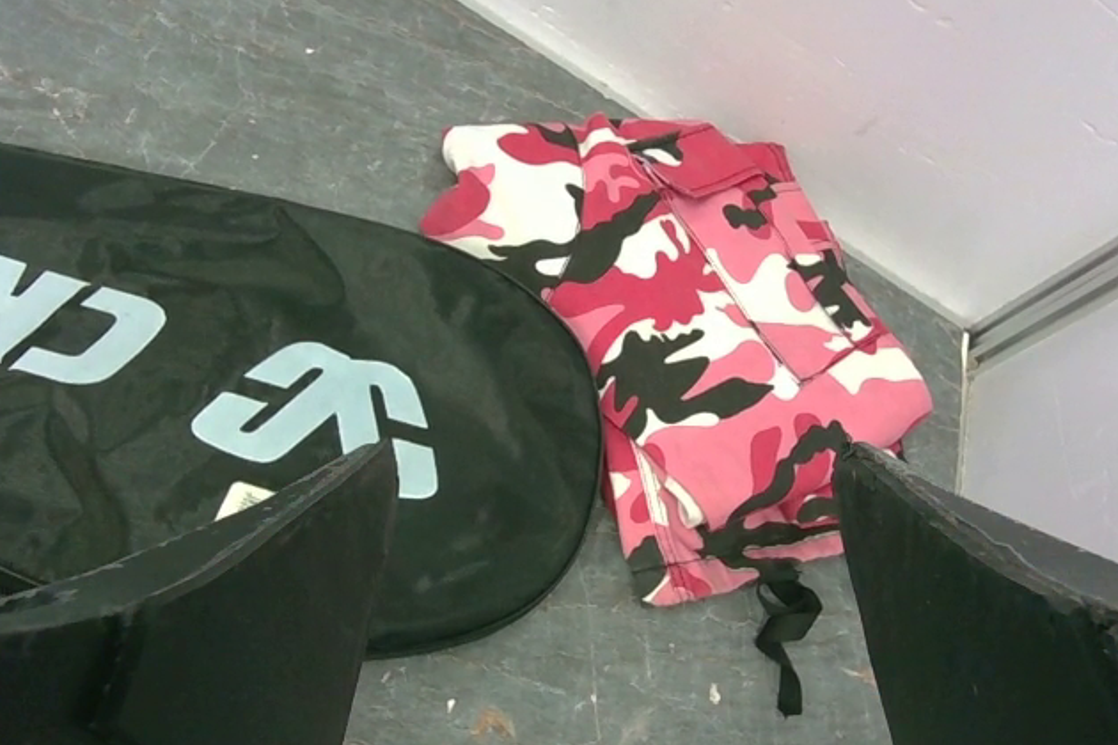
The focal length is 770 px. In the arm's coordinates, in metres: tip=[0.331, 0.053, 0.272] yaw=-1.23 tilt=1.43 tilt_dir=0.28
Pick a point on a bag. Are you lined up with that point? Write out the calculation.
Bag: at (158, 337)
Going straight down, the gripper lands at: (395, 655)
Offset right in the picture ≈ -0.128 m
Offset up in the picture ≈ 0.128 m
Picture right, in the arm's axes = (cos(yaw), sin(yaw)) = (cos(-1.23), sin(-1.23)) = (0.334, -0.942)
Picture up, in the arm's axes = (-sin(yaw), cos(yaw)) = (0.942, 0.334)
Move = offset right × picture right + offset up × picture up = -0.128 × (0.334, -0.942) + 0.128 × (0.942, 0.334) = (0.078, 0.163) m
New position = tip + move = (0.331, 0.053) + (0.078, 0.163) = (0.409, 0.216) m
Length of the move = √(0.078² + 0.163²) = 0.181 m
Lined up (within 0.02 m)? 0.181 ≥ 0.02, so no
